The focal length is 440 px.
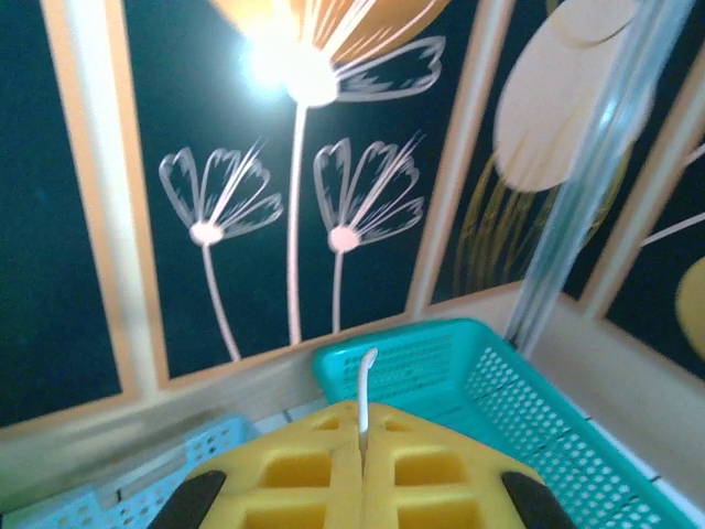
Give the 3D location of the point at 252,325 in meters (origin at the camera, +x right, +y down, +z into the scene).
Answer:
(-0.105, 0.063, 0.468)

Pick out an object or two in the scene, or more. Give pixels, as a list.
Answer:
- white cable [365, 380]

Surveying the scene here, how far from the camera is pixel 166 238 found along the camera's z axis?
368 millimetres

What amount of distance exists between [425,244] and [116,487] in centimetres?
41.2

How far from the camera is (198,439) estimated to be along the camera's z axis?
0.431 m

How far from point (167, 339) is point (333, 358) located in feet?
0.620

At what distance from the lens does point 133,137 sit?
31.6cm

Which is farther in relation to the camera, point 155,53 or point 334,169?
point 334,169

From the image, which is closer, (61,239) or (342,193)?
(61,239)

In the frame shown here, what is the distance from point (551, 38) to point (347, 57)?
0.259m

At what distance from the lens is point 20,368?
360 mm

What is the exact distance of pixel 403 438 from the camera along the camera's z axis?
7.4 cm

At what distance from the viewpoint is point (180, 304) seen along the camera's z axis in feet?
1.341

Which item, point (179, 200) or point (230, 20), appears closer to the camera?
point (230, 20)

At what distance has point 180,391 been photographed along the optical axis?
0.464 meters

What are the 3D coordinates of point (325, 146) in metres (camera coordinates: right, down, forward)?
(-0.023, -0.111, 0.402)

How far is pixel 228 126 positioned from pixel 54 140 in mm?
120

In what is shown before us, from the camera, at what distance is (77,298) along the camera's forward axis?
355 millimetres
